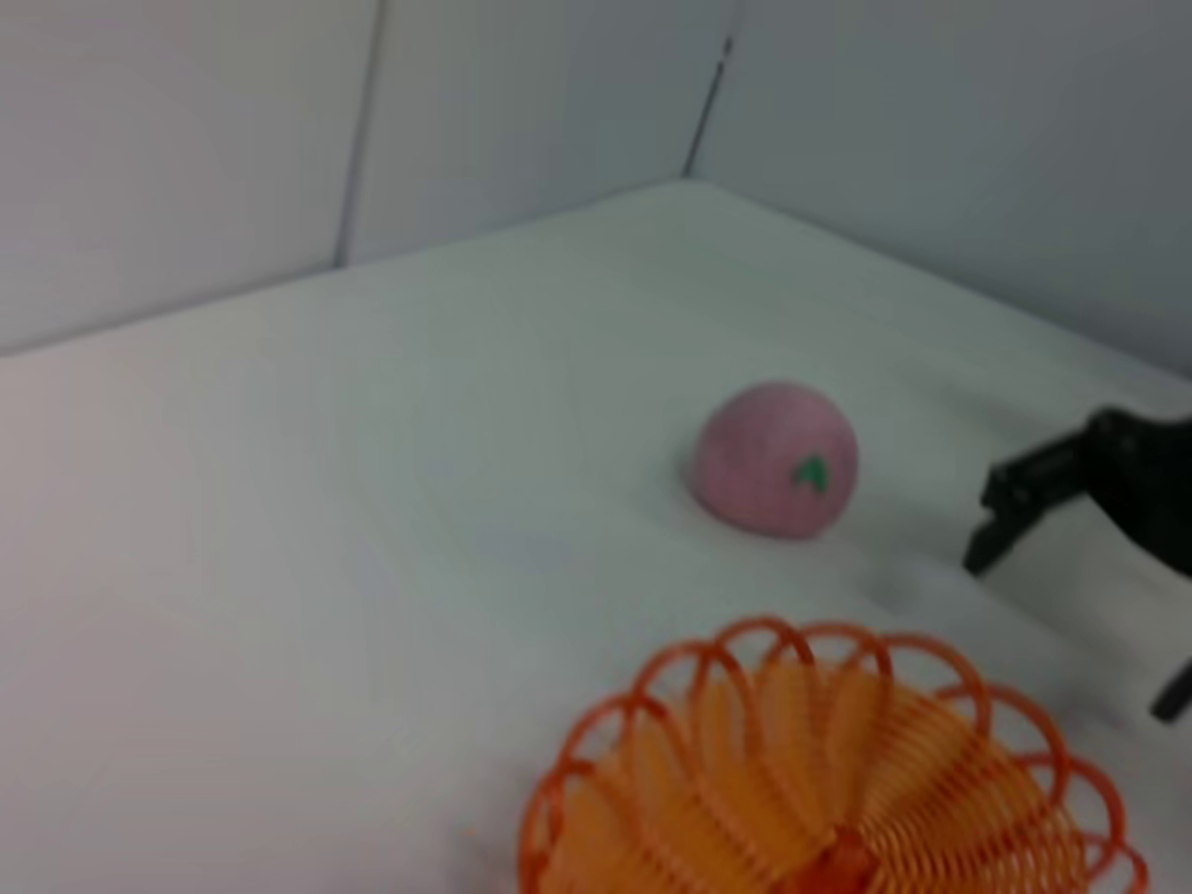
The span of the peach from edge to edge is 6 cm.
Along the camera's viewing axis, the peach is 42 cm out.
